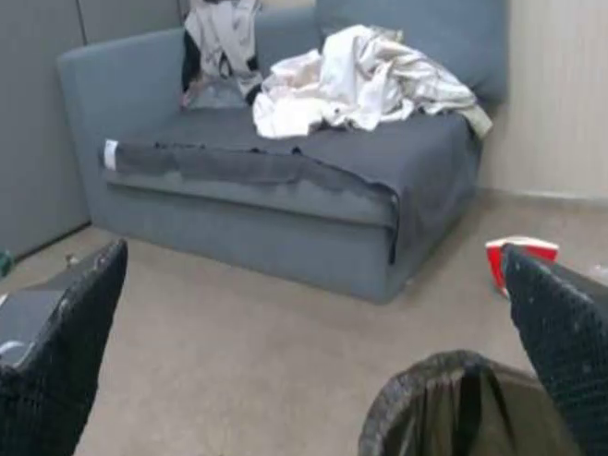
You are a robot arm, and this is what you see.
how far pixel [338, 201] from pixel [466, 291]
A. 0.4 meters
B. 0.2 meters
C. 0.1 meters
D. 0.6 meters
Answer:
A
Pixel [577, 27] closer than 0.8 meters to the lens?
A. Yes
B. No
Answer:
B
Which one is closer to the lens, pixel [466, 291] or pixel [517, 19], in this image?
A. pixel [517, 19]
B. pixel [466, 291]
Answer:
B
Any idea how far pixel [517, 19] is from pixel [188, 254]?
A. 1.2 meters
B. 0.7 meters
C. 2.1 meters
Answer:
A
Between pixel [338, 201] and pixel [23, 208], what's closest to the camera?
A. pixel [338, 201]
B. pixel [23, 208]
Answer:
A
